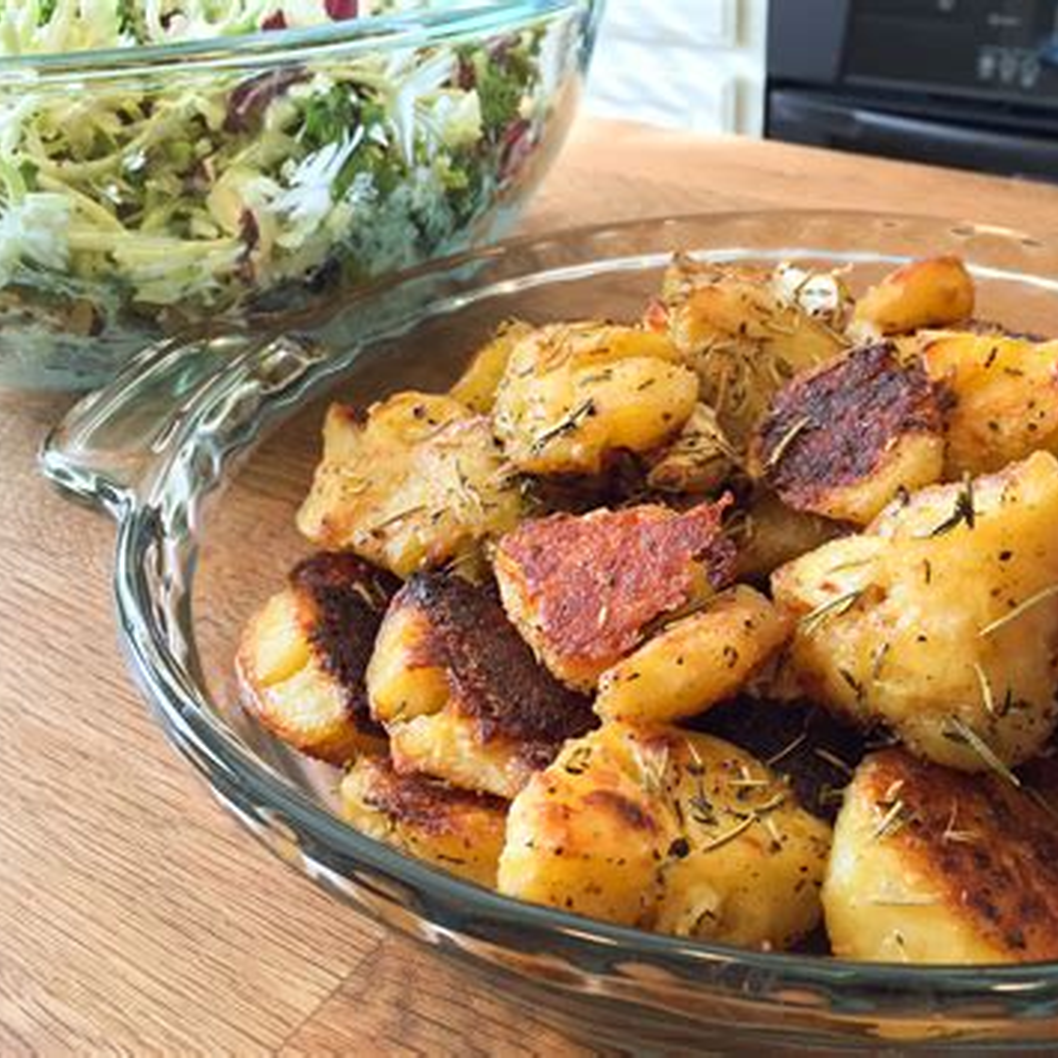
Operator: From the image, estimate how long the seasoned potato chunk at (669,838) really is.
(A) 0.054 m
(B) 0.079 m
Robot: (A)
